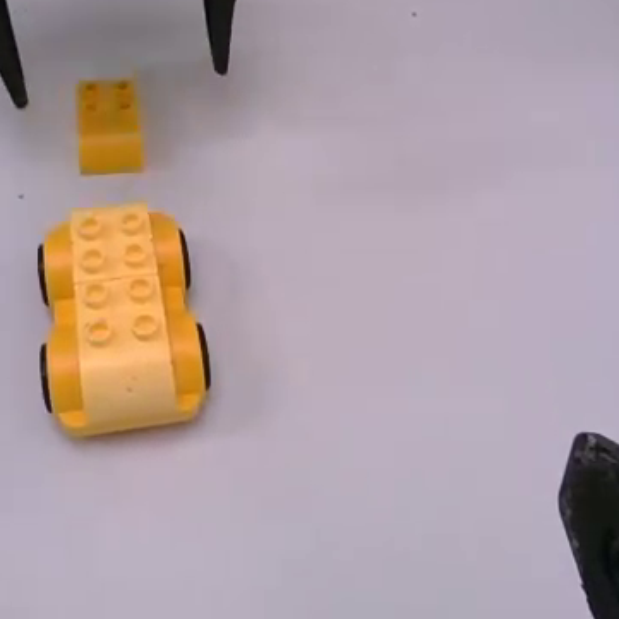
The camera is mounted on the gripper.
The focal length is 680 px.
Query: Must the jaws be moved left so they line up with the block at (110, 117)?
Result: yes
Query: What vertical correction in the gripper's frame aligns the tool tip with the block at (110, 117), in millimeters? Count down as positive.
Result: 23
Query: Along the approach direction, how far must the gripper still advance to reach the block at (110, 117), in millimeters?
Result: 253
